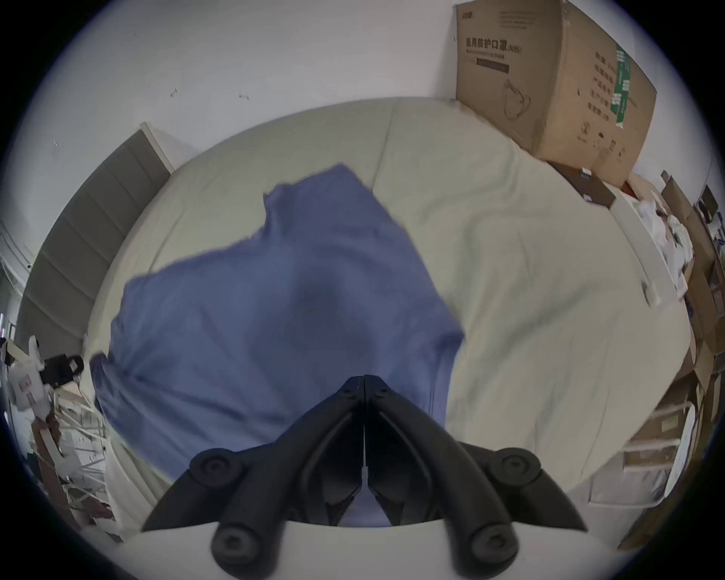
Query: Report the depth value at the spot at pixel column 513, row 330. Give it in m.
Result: Its depth is about 0.184m.
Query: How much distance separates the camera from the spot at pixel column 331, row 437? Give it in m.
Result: The camera is 0.061m from the spot at pixel column 331, row 437.
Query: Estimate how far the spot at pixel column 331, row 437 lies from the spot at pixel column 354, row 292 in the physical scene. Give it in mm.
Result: 174mm
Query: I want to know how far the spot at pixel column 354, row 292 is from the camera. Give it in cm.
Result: The depth is 22.8cm.
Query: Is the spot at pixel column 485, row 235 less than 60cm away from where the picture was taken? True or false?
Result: True.
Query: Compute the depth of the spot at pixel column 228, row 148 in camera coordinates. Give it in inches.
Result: It's about 23.8in away.
